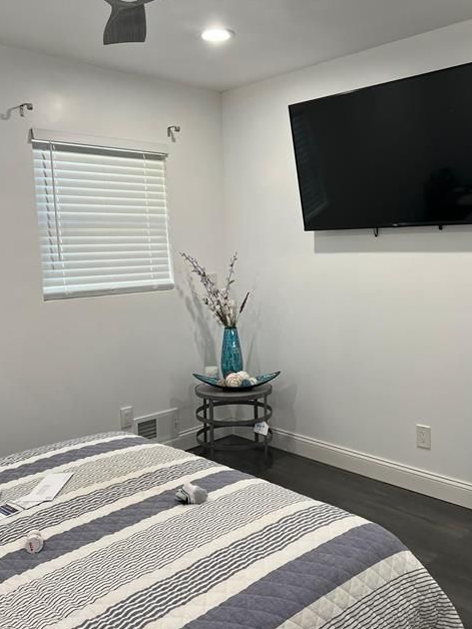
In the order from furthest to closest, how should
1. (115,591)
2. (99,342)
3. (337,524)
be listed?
(99,342) > (337,524) > (115,591)

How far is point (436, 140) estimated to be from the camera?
2.99 metres

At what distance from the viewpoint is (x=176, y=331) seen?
4087 mm

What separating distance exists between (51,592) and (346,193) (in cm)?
261

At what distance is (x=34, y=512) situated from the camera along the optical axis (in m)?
1.96

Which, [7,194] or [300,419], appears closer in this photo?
[7,194]

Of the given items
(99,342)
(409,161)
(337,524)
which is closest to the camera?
(337,524)

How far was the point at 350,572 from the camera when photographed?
1.58 meters

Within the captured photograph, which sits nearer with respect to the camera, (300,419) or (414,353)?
(414,353)

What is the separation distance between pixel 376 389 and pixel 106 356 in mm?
1639

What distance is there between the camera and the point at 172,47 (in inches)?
127

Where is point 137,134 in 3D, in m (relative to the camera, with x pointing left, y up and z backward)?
(0.61, 1.12, -3.82)

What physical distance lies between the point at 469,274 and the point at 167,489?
192cm

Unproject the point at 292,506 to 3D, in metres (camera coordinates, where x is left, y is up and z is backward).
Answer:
(-0.18, -0.60, -1.89)

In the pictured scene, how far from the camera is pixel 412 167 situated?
3.11 m

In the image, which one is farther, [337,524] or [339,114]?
[339,114]

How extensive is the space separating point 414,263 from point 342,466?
4.48 feet

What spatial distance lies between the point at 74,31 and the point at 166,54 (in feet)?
1.80

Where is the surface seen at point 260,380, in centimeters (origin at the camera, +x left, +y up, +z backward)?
(-15, -42, -385)

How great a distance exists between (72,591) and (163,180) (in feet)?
9.58

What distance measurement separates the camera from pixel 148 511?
1.93 metres

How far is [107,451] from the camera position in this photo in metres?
2.46

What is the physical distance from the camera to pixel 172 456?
7.85 ft
